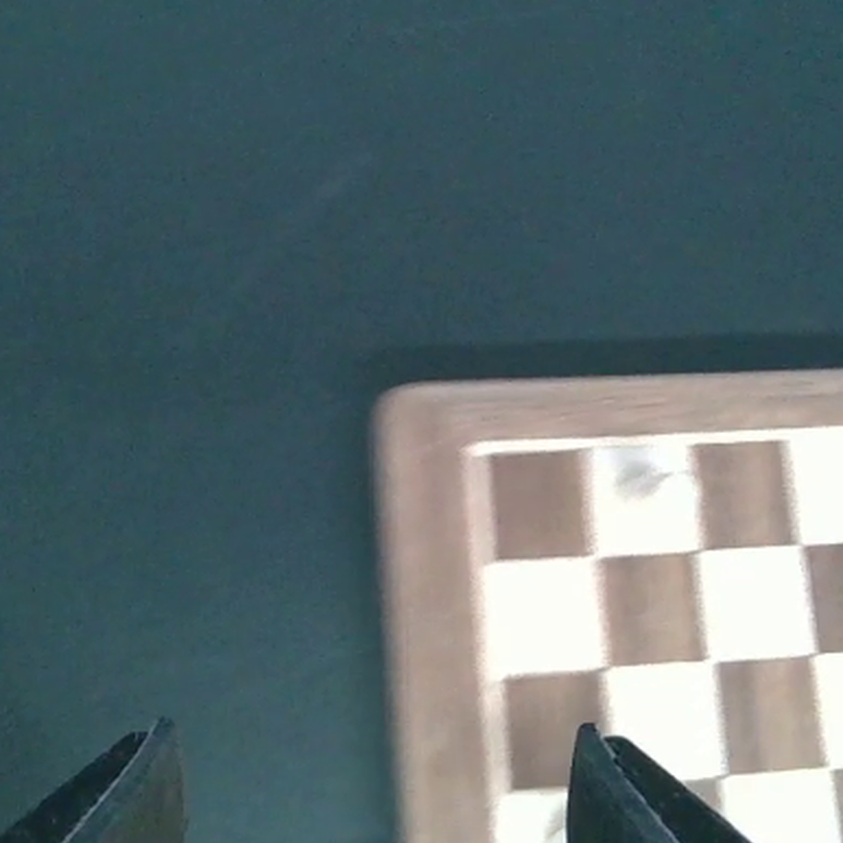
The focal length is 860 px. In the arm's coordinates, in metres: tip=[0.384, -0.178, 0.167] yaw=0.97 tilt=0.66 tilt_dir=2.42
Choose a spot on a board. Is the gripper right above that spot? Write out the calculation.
Board: at (791, 577)
Where the gripper would land: (332, 710)
Gap right in the image ~ 0.127 m
Gap up in the image ~ 0.037 m
Image right, in the arm's axes = (cos(yaw), sin(yaw)) = (cos(0.97), sin(0.97)) = (0.565, 0.825)
Image up, in the arm's axes = (-sin(yaw), cos(yaw)) = (-0.825, 0.565)
Move = gap right * image right + gap up * image up = 0.127 * (0.565, 0.825) + 0.037 * (-0.825, 0.565) = (0.041, 0.126) m
New position = tip + move = (0.384, -0.178) + (0.041, 0.126) = (0.425, -0.052) m
Distance to move = sqrt(0.041**2 + 0.126**2) = 0.133 m
Lined up (within 0.02 m)? 0.133 >= 0.02, so no
